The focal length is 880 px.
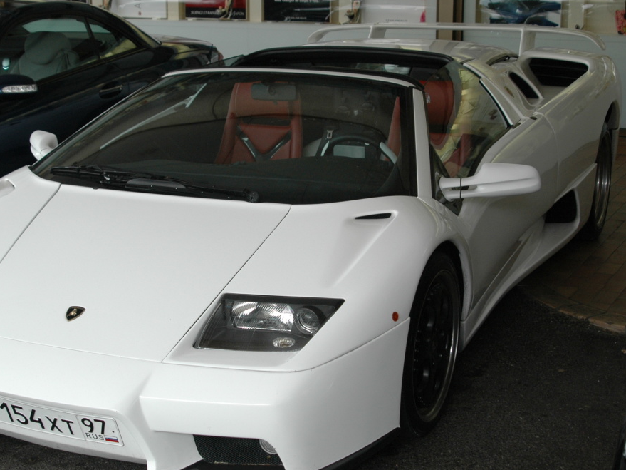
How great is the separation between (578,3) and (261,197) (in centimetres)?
633

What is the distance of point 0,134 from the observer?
4459 millimetres

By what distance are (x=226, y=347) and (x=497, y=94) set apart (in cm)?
223

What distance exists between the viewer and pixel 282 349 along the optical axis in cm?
239

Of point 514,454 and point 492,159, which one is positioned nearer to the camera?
point 514,454

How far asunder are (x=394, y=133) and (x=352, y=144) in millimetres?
173

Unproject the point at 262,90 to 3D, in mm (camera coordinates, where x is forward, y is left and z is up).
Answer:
(3538, 203, 581)

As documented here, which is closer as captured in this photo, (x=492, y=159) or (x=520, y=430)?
(x=520, y=430)

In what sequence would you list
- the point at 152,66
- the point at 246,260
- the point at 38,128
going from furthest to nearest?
the point at 152,66 > the point at 38,128 > the point at 246,260

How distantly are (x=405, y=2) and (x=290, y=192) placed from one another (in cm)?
641

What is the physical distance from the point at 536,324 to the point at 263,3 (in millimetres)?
6271

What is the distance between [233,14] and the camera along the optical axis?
9.55 m

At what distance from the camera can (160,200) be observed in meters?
2.95

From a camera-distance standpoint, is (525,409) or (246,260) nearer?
(246,260)

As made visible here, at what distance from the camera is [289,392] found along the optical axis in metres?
2.28

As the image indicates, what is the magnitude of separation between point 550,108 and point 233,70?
65.9 inches

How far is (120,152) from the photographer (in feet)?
11.0

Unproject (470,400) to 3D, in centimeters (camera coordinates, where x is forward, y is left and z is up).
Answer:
(329, -58, -61)

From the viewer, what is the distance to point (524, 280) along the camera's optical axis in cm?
464

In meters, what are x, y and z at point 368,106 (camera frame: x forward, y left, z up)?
(3.32, -0.21, 0.48)

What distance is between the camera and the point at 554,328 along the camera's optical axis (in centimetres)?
402

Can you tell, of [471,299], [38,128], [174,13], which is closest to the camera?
[471,299]

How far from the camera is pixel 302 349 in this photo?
2366 mm
